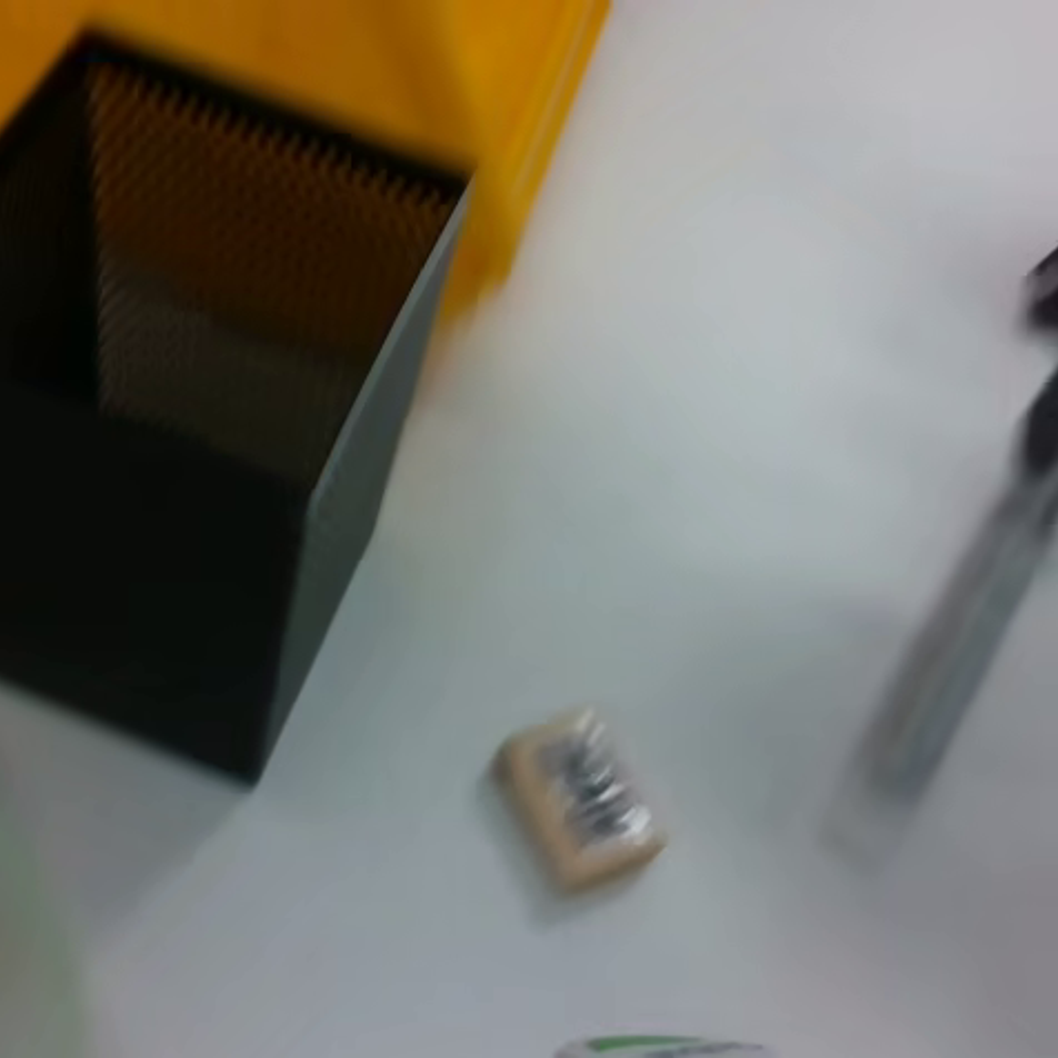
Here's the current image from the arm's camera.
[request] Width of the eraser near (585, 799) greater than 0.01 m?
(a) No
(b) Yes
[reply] b
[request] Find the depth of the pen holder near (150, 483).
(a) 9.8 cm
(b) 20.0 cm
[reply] b
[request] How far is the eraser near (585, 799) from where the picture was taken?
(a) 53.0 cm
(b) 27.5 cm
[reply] b
